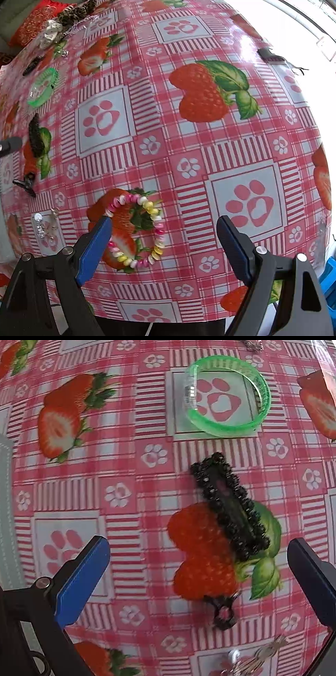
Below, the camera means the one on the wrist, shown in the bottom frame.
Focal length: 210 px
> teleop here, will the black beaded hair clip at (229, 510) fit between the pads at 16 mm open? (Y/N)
N
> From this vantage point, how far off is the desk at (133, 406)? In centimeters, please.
16.4 cm
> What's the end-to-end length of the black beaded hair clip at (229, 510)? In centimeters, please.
7.9 cm
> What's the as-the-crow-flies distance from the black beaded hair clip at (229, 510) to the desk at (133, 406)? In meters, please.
0.113 m
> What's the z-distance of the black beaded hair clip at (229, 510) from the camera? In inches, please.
5.7 in
